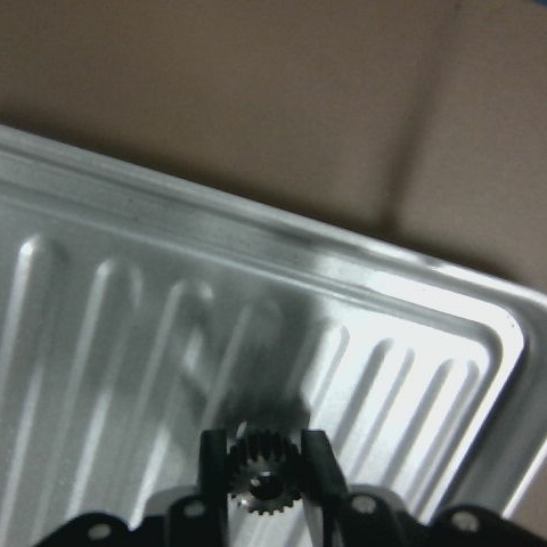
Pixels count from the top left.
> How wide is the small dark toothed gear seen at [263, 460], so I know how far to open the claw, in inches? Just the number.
0.7
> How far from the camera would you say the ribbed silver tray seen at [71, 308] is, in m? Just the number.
0.142
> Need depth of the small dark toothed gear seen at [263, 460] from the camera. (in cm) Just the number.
13.5
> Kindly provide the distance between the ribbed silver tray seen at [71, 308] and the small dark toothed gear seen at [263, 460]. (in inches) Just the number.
2.5
